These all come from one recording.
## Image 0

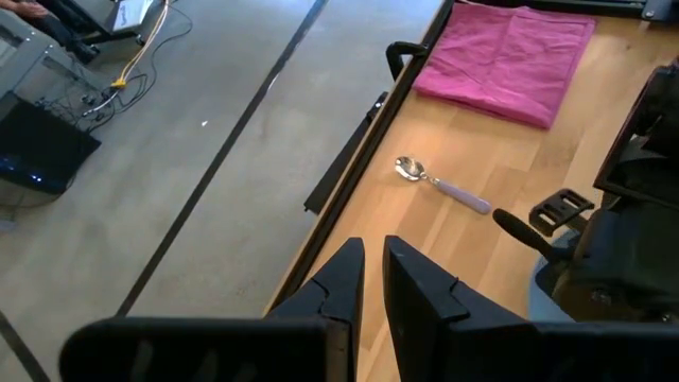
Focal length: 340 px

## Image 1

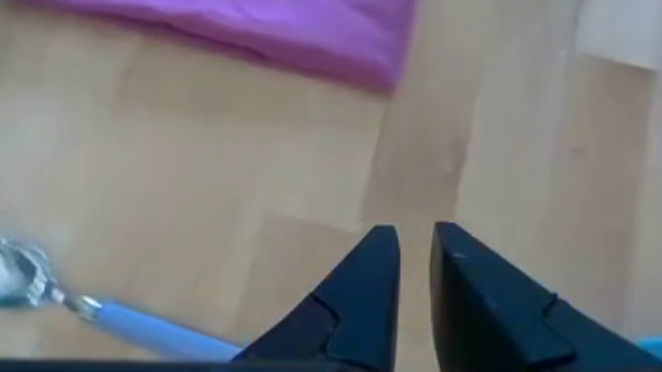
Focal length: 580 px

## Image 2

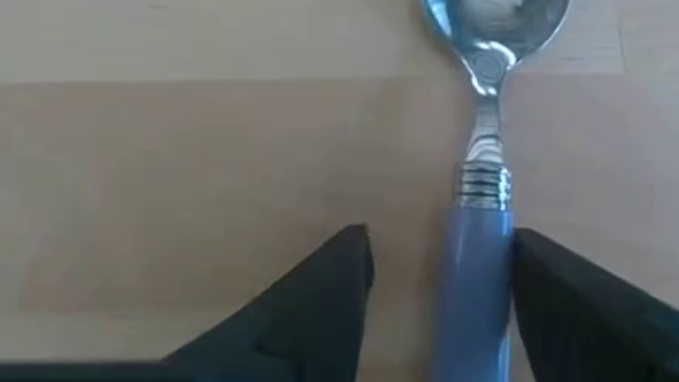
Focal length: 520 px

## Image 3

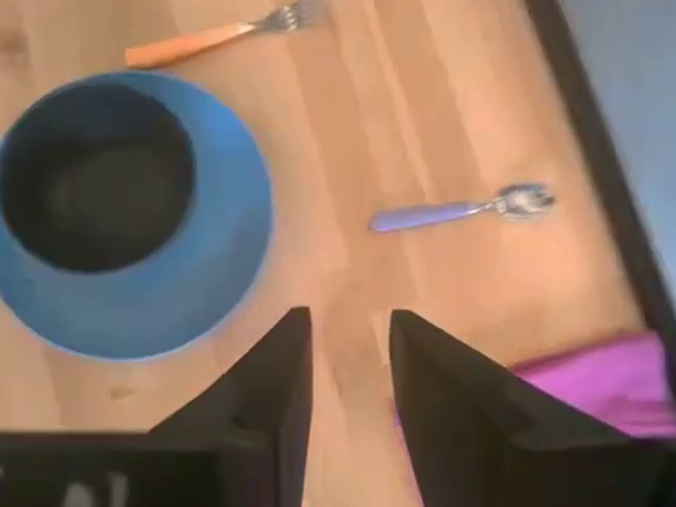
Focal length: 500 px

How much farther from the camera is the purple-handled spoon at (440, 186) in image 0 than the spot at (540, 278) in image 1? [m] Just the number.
0.26

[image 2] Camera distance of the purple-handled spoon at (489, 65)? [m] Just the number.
0.10

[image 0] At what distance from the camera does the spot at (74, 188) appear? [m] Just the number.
2.20

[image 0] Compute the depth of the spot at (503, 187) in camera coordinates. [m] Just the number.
0.52

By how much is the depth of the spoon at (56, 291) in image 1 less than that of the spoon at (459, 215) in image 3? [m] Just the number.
0.17

